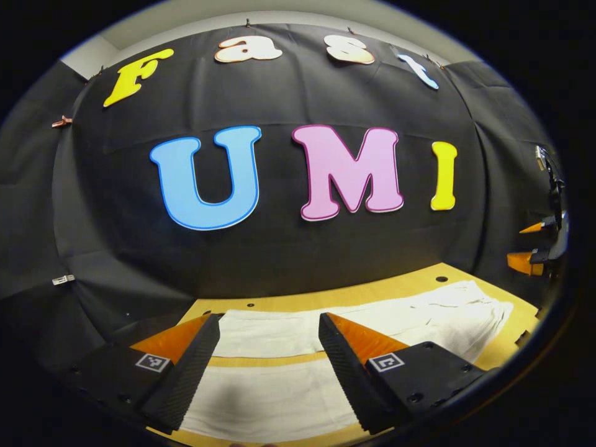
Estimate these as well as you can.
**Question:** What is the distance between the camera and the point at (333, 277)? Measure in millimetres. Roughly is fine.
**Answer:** 654 millimeters

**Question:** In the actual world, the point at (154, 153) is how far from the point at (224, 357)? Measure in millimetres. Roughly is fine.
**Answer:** 677 millimeters

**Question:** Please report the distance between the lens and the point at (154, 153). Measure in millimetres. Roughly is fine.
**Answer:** 440 millimeters

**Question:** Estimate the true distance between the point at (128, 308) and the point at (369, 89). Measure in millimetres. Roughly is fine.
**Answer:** 1274 millimeters

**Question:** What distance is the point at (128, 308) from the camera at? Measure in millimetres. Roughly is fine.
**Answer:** 480 millimeters

